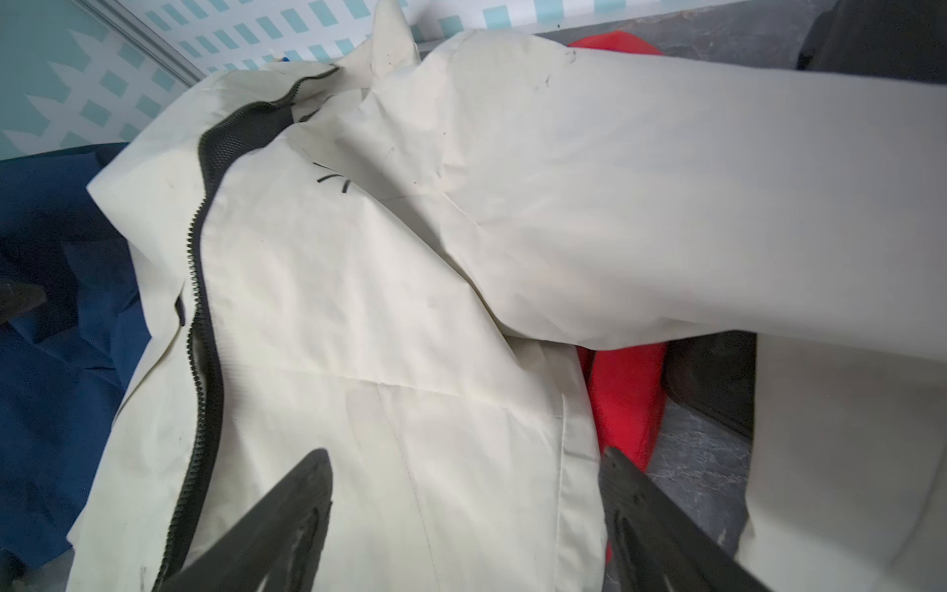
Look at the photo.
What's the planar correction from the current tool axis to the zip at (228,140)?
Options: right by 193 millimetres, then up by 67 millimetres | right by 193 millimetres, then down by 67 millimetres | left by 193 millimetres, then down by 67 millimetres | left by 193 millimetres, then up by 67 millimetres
left by 193 millimetres, then up by 67 millimetres
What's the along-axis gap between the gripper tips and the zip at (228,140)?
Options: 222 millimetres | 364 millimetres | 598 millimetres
222 millimetres
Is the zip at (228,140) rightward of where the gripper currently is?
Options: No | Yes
No
